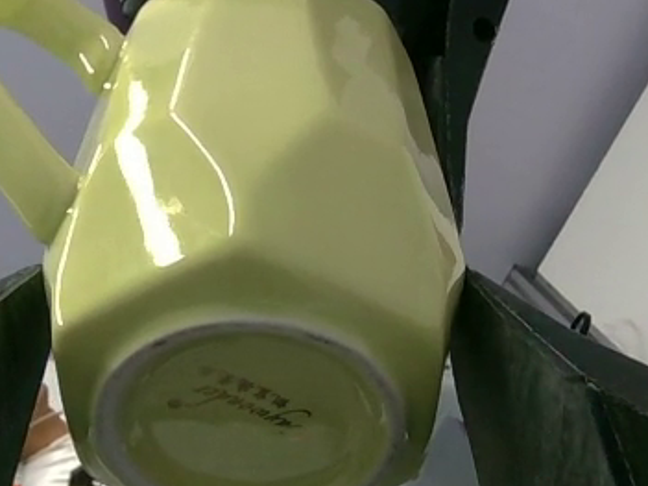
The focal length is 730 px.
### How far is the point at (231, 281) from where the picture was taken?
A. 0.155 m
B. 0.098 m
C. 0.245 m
B.

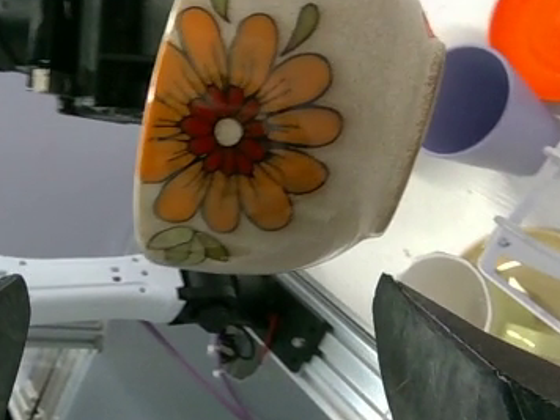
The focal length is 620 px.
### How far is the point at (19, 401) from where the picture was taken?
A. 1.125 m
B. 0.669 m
A.

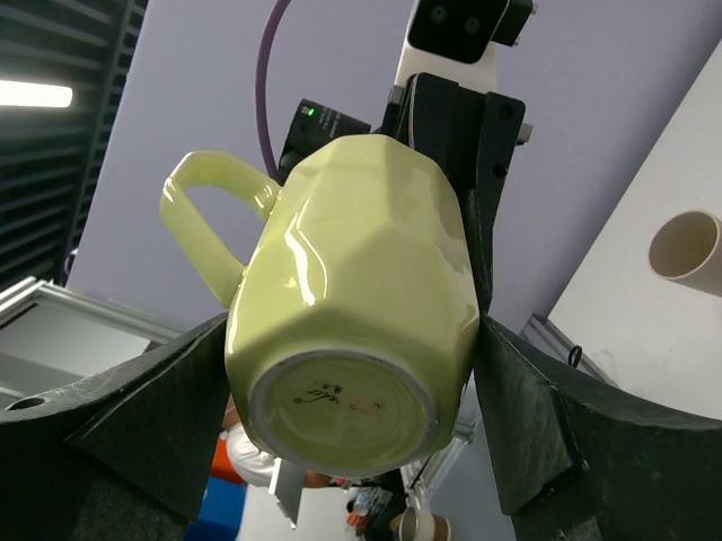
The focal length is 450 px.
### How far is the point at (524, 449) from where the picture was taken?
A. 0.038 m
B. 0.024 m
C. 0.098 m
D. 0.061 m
C.

